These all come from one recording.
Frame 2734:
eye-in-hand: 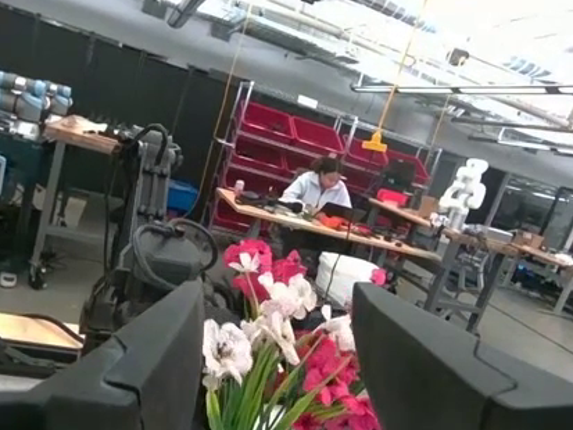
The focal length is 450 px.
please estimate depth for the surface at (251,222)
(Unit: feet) 11.9 ft.
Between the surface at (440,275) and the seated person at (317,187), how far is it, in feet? 4.1 ft.
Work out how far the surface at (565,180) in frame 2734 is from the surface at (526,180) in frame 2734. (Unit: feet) 1.3 ft.
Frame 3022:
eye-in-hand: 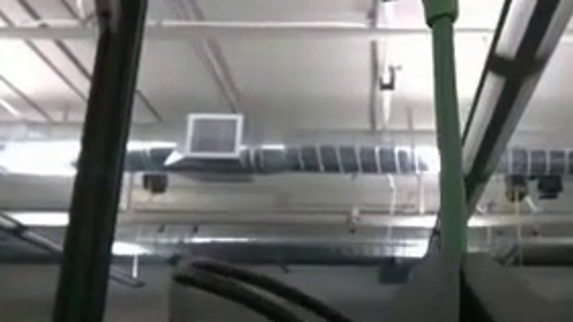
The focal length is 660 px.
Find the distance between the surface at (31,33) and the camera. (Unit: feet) 11.1 ft.
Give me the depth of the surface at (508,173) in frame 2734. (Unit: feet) 17.8 ft.
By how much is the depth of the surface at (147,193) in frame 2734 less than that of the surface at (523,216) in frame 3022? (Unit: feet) 13.8 ft.
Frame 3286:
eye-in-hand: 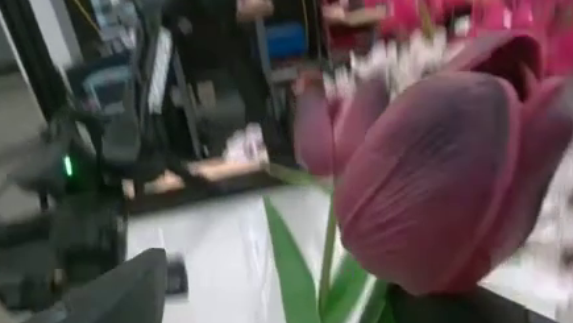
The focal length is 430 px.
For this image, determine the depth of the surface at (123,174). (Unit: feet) 1.5 ft.
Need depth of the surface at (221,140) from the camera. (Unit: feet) 10.9 ft.
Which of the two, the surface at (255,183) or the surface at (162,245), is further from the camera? The surface at (255,183).
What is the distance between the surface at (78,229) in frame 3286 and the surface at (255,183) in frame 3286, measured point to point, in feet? 1.5 ft.
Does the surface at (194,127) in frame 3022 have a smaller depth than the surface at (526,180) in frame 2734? Yes.
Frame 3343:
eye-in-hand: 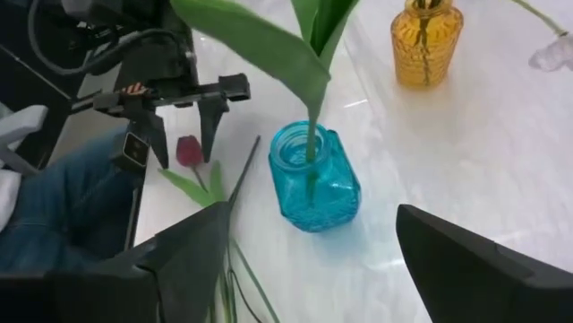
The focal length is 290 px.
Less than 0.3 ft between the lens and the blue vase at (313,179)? No.
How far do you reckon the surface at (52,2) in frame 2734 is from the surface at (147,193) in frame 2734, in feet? 15.9 ft.
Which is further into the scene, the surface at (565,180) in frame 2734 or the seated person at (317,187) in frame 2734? The surface at (565,180) in frame 2734.
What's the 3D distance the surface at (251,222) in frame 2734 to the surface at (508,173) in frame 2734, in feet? 11.1 ft.
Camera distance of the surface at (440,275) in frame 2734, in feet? 12.6 ft.
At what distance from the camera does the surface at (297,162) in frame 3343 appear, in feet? 0.7 ft.
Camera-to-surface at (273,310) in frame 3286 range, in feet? 1.7 ft.
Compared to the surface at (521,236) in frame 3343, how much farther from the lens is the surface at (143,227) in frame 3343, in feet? 0.4 ft.
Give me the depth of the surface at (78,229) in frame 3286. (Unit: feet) 1.2 ft.
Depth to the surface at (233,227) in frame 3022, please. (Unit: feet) 16.4 ft.
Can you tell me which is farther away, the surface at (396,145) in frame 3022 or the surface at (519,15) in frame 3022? The surface at (396,145) in frame 3022.
